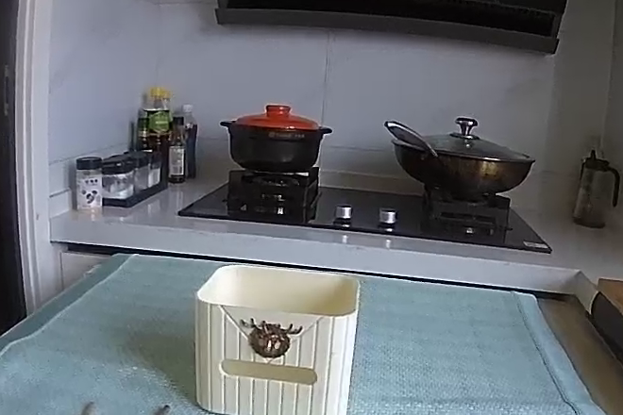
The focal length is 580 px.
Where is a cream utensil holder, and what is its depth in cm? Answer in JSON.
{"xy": [277, 334], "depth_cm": 55.3}
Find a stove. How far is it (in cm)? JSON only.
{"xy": [250, 193], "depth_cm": 125.3}
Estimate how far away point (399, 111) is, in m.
1.479
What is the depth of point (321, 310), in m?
0.660
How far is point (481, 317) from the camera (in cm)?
88.7
